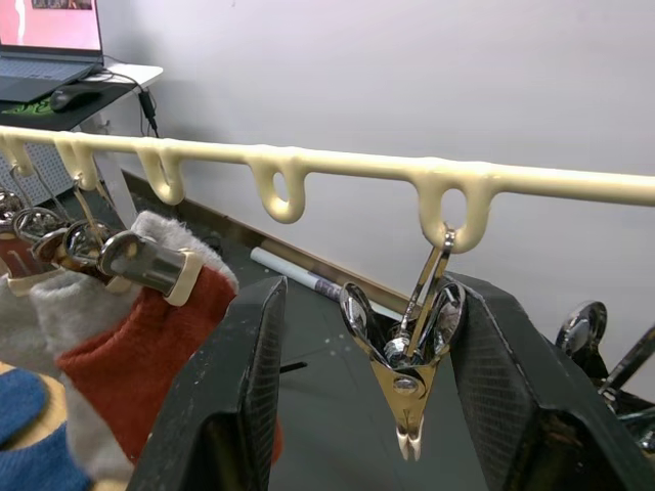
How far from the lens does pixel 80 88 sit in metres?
0.848

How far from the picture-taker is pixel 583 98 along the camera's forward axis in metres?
0.646

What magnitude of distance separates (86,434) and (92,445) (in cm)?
1.2

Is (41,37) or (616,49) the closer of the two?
(616,49)

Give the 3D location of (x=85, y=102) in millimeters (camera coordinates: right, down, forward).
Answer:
(-523, -300, 845)

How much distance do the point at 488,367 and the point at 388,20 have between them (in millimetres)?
803

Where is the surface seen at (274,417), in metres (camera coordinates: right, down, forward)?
(-0.010, 0.034, 0.077)

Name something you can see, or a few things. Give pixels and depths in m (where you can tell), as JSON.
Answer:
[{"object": "rust-red sock", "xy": [133, 348]}, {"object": "free metal clip", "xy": [405, 353], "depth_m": 0.094}, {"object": "laptop", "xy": [51, 47]}]

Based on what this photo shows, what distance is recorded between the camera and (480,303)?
8.0 centimetres

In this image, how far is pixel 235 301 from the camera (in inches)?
3.28

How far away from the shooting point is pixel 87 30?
97.8cm

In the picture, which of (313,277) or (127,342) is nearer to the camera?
(127,342)

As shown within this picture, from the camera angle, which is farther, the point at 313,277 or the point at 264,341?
the point at 313,277

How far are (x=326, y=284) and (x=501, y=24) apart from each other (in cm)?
75.1

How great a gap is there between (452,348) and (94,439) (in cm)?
20.5

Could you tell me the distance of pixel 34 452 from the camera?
0.281 metres

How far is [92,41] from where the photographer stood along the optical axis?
983 millimetres

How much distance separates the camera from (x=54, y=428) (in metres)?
0.301
